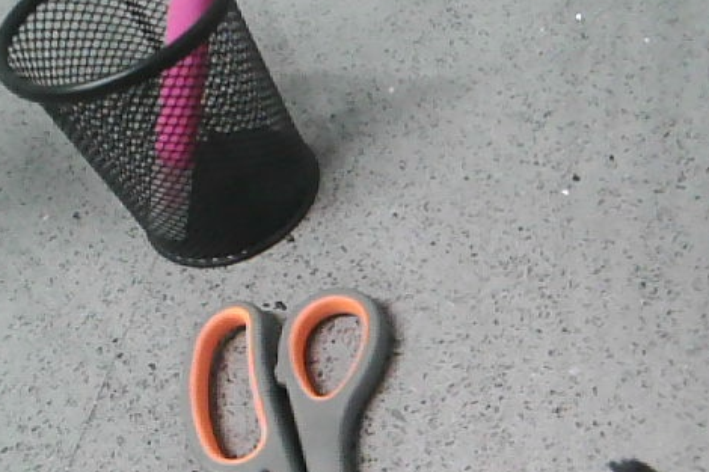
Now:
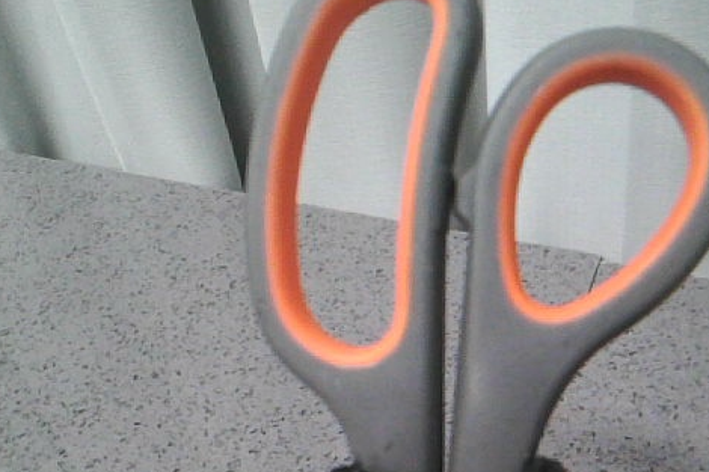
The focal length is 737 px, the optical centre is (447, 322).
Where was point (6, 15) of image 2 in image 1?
out of view
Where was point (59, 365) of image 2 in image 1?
out of view
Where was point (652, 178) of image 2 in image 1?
out of view
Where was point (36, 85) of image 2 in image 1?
out of view
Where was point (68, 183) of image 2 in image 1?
out of view
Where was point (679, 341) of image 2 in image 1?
out of view
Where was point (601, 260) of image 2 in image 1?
out of view
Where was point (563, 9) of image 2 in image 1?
out of view
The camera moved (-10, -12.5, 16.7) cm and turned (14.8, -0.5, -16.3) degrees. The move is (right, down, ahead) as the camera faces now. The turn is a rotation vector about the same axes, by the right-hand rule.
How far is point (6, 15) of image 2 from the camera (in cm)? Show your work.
In image 1: out of view, so can't triangulate
Estimated depth ≈ 45.8 cm
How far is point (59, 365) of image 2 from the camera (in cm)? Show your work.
In image 1: out of view, so can't triangulate
Estimated depth ≈ 32.7 cm
